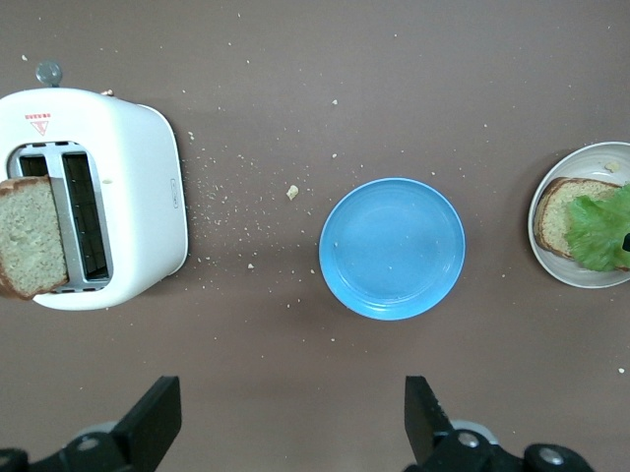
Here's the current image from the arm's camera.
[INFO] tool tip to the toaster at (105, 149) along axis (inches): 8.1
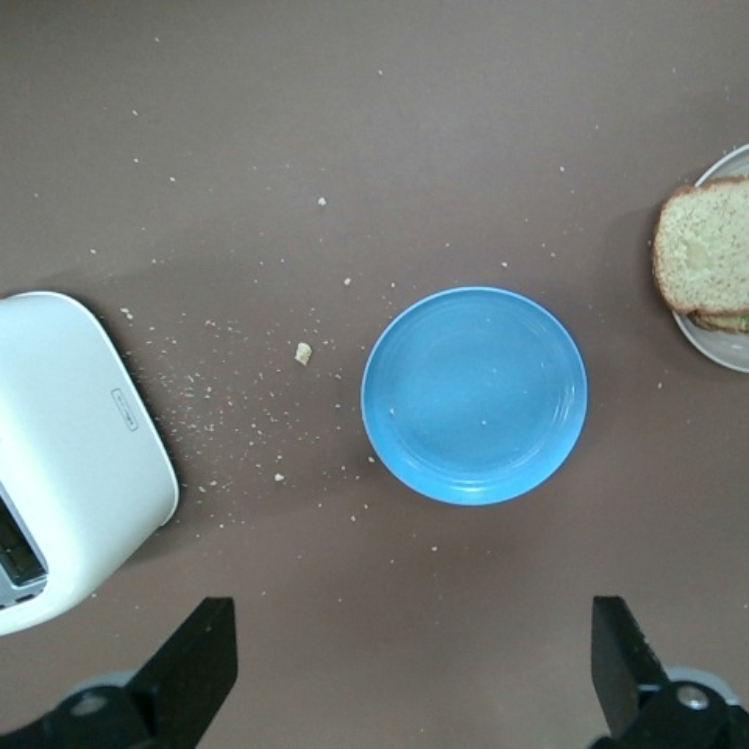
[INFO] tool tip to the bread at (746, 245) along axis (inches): 13.1
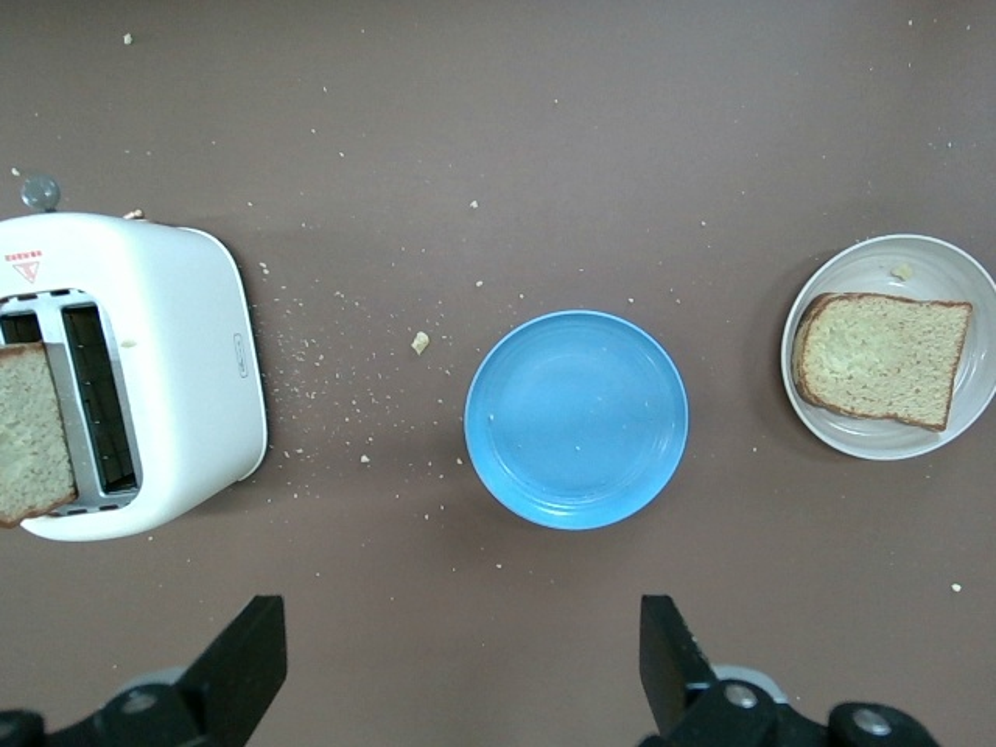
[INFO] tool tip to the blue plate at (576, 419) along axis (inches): 15.2
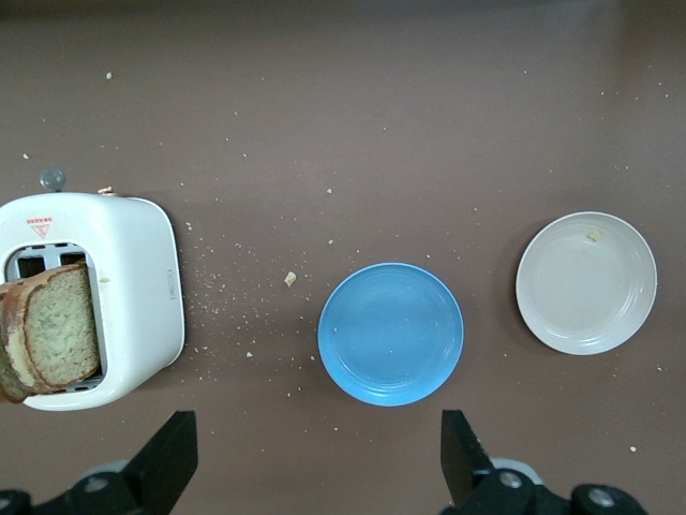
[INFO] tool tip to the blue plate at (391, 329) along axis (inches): 16.1
